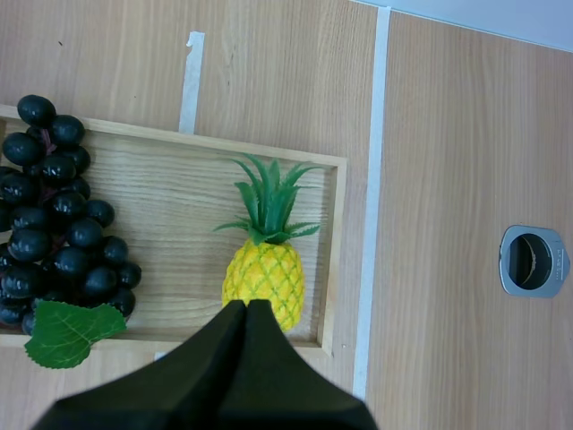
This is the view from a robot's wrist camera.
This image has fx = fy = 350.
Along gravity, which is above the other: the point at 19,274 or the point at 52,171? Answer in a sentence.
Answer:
Of the point at 19,274 and the point at 52,171, the point at 19,274 is higher.
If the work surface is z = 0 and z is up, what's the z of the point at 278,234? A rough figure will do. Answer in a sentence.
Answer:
Measured up from the work surface, the point at 278,234 is at 0.06 meters.
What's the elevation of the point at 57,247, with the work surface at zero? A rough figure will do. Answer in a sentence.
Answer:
Relative to the work surface, the height of the point at 57,247 is 0.05 meters.
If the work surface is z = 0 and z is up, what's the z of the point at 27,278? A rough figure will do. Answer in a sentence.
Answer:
Relative to the work surface, the height of the point at 27,278 is 0.06 meters.
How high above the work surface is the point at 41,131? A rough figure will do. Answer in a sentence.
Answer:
Relative to the work surface, the height of the point at 41,131 is 0.03 meters.
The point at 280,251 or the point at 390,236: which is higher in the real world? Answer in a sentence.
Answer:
The one that's higher is the point at 280,251.
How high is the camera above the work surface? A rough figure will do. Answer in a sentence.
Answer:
The camera is 0.29 meters above the work surface.
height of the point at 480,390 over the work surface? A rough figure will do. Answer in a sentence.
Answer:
The point at 480,390 is 0.00 meters above the work surface.
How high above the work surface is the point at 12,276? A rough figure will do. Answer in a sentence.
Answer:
Relative to the work surface, the height of the point at 12,276 is 0.07 meters.
